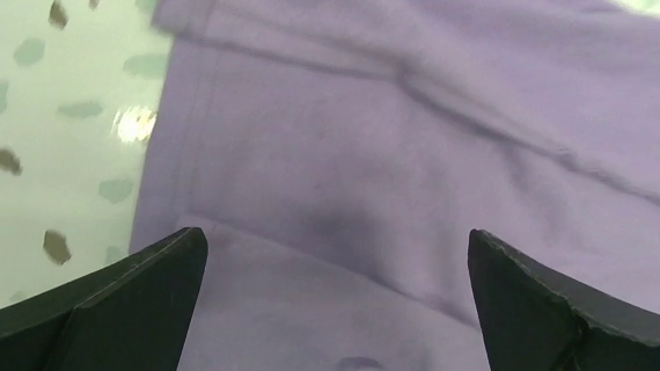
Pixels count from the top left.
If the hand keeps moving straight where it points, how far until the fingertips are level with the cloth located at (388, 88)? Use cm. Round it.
Looks like 8 centimeters.
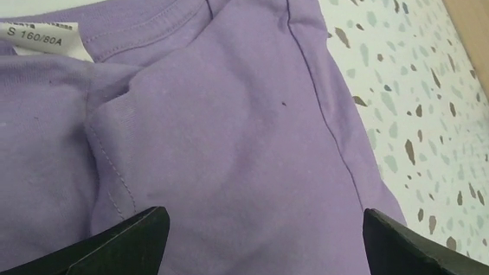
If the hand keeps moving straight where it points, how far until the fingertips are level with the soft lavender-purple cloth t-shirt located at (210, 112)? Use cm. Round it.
Looks like 6 centimeters.
